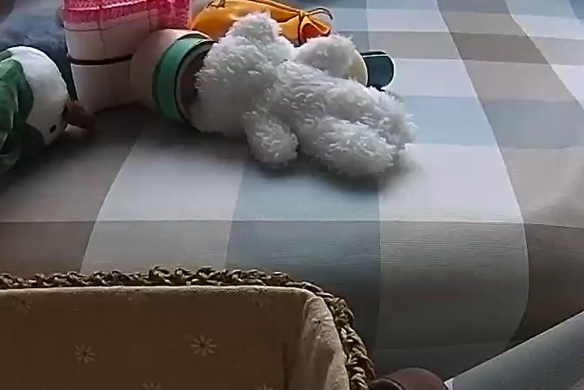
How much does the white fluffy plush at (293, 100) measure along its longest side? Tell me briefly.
Best guess, 4.3 inches.
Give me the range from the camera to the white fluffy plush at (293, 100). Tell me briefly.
Depth: 11.6 inches.
